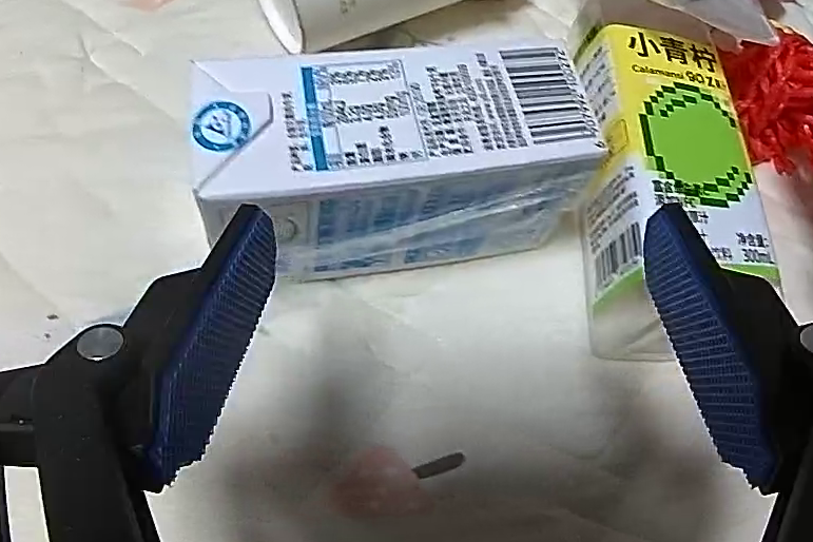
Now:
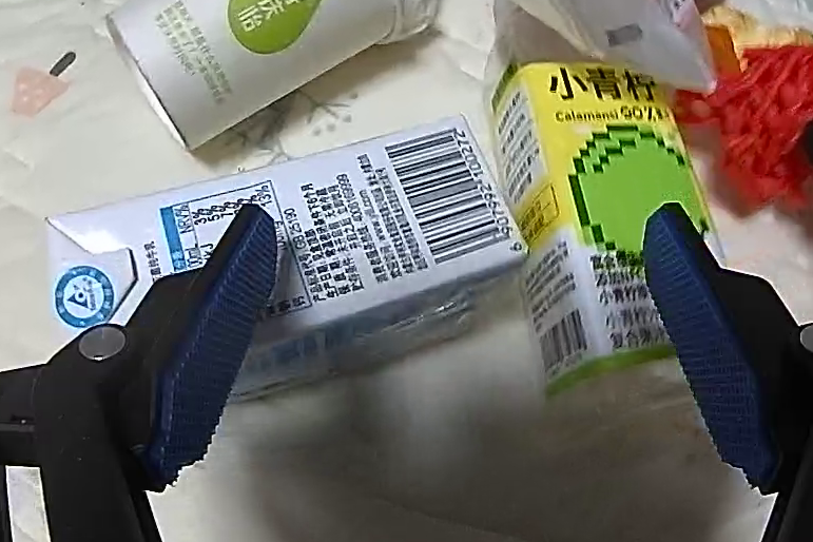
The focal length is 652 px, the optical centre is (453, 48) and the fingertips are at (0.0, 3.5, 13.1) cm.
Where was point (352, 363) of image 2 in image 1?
[432, 248]
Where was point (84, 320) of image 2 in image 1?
[217, 146]
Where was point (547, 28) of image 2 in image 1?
out of view
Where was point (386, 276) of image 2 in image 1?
[493, 146]
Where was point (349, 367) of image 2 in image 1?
[427, 254]
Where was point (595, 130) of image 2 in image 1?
[664, 83]
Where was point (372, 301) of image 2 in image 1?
[479, 164]
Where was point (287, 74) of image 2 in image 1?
[403, 3]
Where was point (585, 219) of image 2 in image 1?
[650, 150]
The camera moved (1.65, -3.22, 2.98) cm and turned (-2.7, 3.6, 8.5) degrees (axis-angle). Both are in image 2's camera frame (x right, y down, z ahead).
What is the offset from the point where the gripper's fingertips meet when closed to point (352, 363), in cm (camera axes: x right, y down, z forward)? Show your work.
Match in image 1: (432, 248)
Lens distortion: too large to triangulate
Estimated depth ~ 16.1 cm
Right of the camera ~ -2.8 cm
Down from the camera ~ 8.6 cm
Offset = (right, down, depth) - fingertips = (-2.8, 8.6, 16.1) - (0.0, 3.5, 13.1) = (-2.8, 5.1, 3.0) cm
Between the fingers? no
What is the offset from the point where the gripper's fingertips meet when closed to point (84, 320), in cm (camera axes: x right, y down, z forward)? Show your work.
Match in image 1: (217, 146)
Lens distortion: too large to triangulate
Estimated depth ~ 11.1 cm
Right of the camera ~ -7.7 cm
Down from the camera ~ 5.7 cm
Offset = (right, down, depth) - fingertips = (-7.7, 5.7, 11.1) - (0.0, 3.5, 13.1) = (-7.7, 2.2, -2.0) cm
Between the fingers? no
